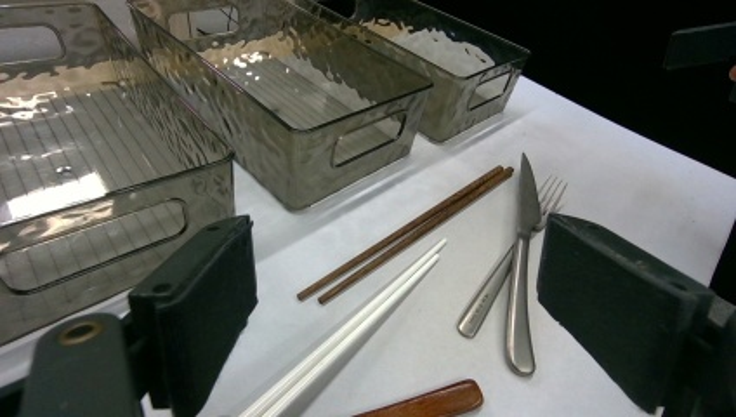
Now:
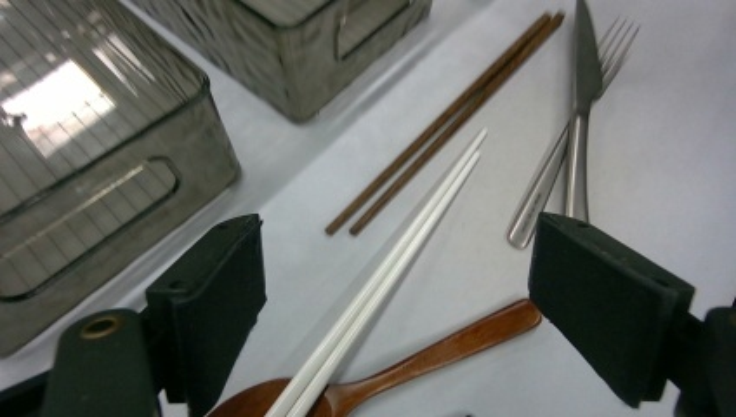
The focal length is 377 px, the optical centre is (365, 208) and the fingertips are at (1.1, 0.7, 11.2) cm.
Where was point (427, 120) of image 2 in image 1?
[398, 225]
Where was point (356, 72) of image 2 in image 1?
[345, 181]
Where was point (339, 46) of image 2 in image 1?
[335, 156]
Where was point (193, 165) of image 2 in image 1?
[203, 214]
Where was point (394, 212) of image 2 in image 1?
[360, 291]
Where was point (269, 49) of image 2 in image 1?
[282, 146]
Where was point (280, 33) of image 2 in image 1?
[293, 134]
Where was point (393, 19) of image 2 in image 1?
[381, 147]
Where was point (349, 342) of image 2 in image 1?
[299, 392]
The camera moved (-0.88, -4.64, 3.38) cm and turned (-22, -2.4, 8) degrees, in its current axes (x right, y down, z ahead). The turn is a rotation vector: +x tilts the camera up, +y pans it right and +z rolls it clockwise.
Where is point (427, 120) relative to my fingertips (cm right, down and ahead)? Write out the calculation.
Same point in image 1: (398, 225)
Lens distortion: small
With the camera's turn undone = (398, 225) rotated by (22, 2.4, -8) degrees = (408, 69)
Shift in y = 69 - 120 = -51 px
Pixels from centre = 69 - 208 = -139 px
Depth = (focal length * move down - pixels from centre * move ahead) / shift = (377 * (-4.64) - (-139) * 3.38) / (-51) = (-1749.28 - (-469.82)) / (-51) = -1279.46 / (-51) = 25.1 cm
Right of the camera = (x - centre x) * depth / focal length = (427 - 365) * 25.1 / 377 = 4.1 cm
Down from the camera = (y - centre y) * depth / focal length = (120 - 208) * 25.1 / 377 = -5.9 cm
From the fingertips = (right, down, depth) - fingertips = (4.1, -5.9, 25.1) - (1.1, 0.7, 11.2) = (3.0, -6.6, 13.9) cm
Between the fingers? no
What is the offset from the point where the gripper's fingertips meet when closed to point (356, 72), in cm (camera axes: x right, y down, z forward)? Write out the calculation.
Same point in image 1: (345, 181)
Lens distortion: small
With the camera's turn undone = (345, 181) rotated by (22, 2.4, -8) degrees = (345, 26)
Shift in y = 26 - 72 = -46 px
Pixels from centre = 26 - 208 = -182 px
Depth = (focal length * move down - pixels from centre * move ahead) / shift = (377 * (-4.64) - (-182) * 3.38) / (-46) = (-1749.28 - (-615.16)) / (-46) = -1134.12 / (-46) = 24.7 cm
Right of the camera = (x - centre x) * depth / focal length = (356 - 365) * 24.7 / 377 = -0.6 cm
Down from the camera = (y - centre y) * depth / focal length = (72 - 208) * 24.7 / 377 = -8.9 cm
From the fingertips = (right, down, depth) - fingertips = (-0.6, -8.9, 24.7) - (1.1, 0.7, 11.2) = (-1.7, -9.6, 13.5) cm
Between the fingers? no
